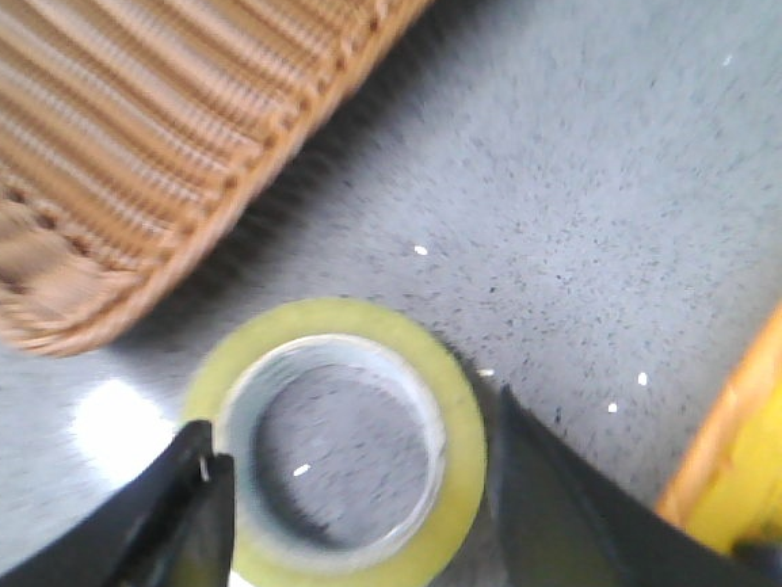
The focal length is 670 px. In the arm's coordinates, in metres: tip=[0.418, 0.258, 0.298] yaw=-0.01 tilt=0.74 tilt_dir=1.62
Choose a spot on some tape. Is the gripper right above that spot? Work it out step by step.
Tape: pixel (373, 578)
Where the gripper would land: (381, 512)
Gap right in the image ≈ -0.003 m
Gap up in the image ≈ -0.022 m
Image right, in the arm's axes = (cos(yaw), sin(yaw)) = (cos(-0.01), sin(-0.01)) = (1.000, -0.010)
Image up, in the arm's axes = (-sin(yaw), cos(yaw)) = (0.010, 1.000)
Move = gap right × image right + gap up × image up = -0.003 × (1.000, -0.010) + (-0.022) × (0.010, 1.000) = (-0.003, -0.022) m
New position = tip + move = (0.418, 0.258) + (-0.003, -0.022) = (0.415, 0.236) m
Length of the move = √((-0.003)² + (-0.022)²) = 0.022 m
Lined up (within 0.02 m)? 0.022 ≥ 0.02, so no
